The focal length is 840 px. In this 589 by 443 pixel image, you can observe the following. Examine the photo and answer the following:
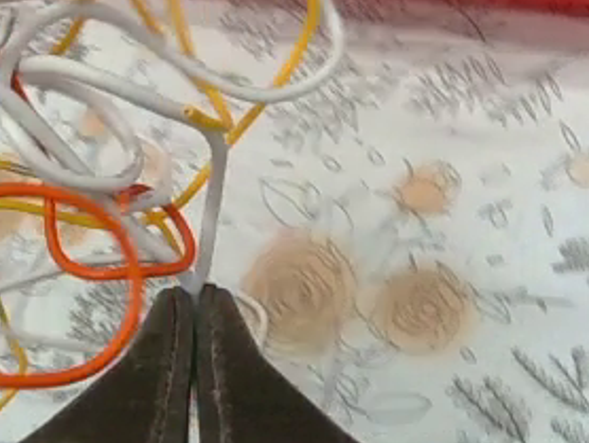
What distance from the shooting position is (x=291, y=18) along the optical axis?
0.310 m

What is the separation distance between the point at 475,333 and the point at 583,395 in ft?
0.110

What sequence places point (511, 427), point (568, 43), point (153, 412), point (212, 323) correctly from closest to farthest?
point (153, 412), point (212, 323), point (511, 427), point (568, 43)

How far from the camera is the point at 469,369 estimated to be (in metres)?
0.254

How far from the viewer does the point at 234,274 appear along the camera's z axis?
0.290m

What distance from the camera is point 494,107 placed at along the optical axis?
273 millimetres

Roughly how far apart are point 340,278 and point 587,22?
11.2cm

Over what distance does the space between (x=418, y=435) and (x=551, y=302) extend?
55mm

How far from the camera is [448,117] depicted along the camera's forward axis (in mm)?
278

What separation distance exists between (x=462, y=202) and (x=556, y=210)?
0.090 feet

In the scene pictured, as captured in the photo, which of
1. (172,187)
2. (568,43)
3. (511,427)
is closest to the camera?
(511,427)

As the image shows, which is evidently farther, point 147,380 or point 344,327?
point 344,327

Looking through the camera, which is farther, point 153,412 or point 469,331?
point 469,331

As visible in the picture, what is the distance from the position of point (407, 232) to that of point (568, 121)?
59 millimetres

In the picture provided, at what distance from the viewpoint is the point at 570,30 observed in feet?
0.888

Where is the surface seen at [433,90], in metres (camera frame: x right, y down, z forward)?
(0.045, -0.044, 0.282)

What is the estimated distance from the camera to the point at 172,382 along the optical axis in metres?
0.098

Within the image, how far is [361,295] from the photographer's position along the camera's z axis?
27.2cm

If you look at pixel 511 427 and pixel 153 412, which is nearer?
pixel 153 412

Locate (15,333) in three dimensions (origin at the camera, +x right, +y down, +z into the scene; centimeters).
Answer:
(-10.9, 4.4, 31.8)

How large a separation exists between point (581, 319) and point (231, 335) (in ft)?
0.520

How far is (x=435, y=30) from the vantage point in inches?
11.32

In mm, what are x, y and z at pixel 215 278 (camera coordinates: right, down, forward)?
(-28, 20, 293)
